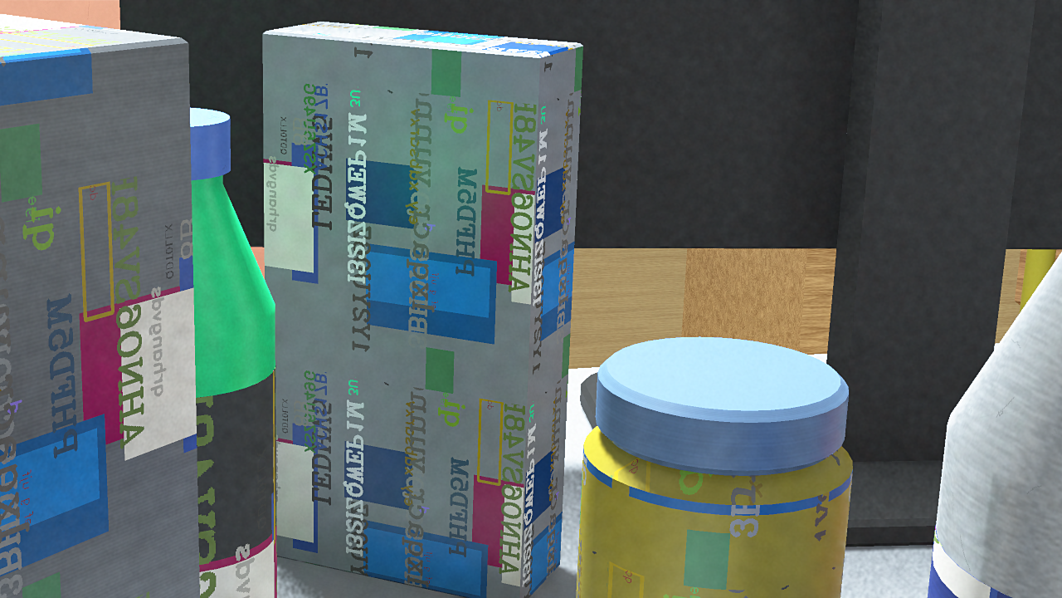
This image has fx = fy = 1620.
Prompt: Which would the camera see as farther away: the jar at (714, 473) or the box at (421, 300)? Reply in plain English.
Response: The box is further away.

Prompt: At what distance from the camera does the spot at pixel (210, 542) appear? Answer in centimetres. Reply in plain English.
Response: 40.4cm from the camera.

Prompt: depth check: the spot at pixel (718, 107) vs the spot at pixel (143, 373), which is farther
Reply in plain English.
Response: The spot at pixel (718, 107) lies farther out.

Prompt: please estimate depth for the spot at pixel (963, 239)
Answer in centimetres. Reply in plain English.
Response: I'd estimate 58.5cm.

